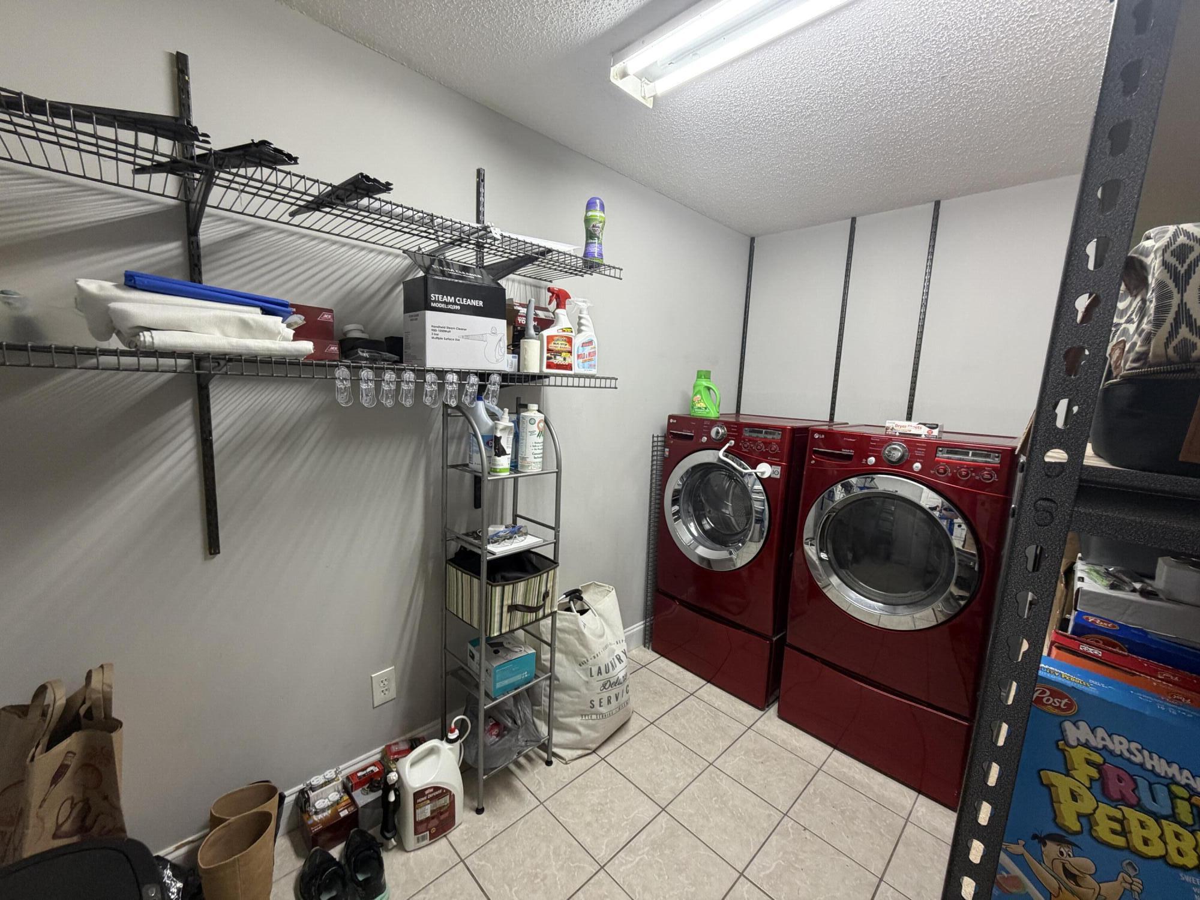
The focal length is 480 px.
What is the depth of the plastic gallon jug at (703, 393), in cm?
259.1
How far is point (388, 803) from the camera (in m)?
1.513
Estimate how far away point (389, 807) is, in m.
1.513
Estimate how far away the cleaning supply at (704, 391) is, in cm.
259.1
